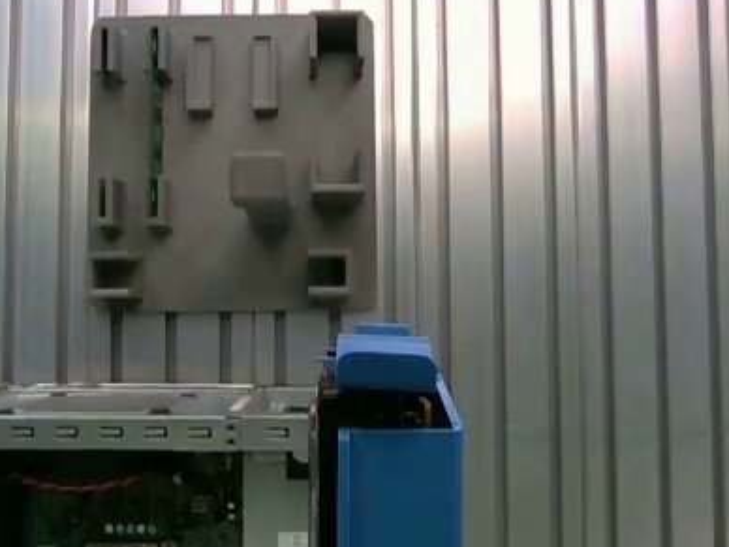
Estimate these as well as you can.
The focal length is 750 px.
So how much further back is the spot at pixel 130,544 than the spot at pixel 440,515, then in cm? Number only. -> 38.3
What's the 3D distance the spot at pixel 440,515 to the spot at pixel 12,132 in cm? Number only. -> 52.0
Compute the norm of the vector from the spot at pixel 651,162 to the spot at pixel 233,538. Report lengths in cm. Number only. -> 40.8
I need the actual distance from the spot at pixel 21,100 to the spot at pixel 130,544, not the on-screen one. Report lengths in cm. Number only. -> 33.1
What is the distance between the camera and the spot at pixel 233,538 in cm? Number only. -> 50.9
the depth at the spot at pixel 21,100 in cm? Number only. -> 53.8
